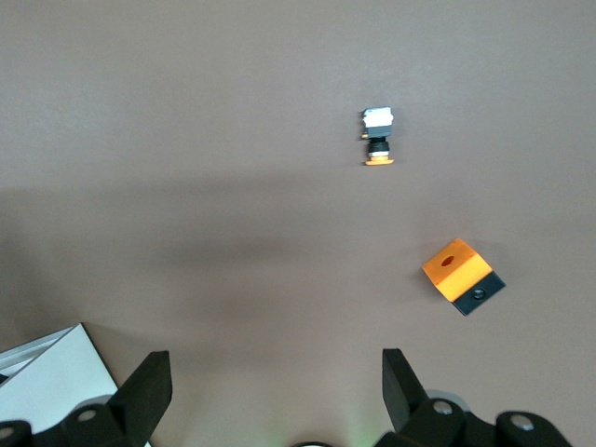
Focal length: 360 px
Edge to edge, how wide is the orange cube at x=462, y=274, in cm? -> It's about 7.2 centimetres across.
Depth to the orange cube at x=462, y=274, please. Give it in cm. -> Somewhere near 48.6 centimetres.
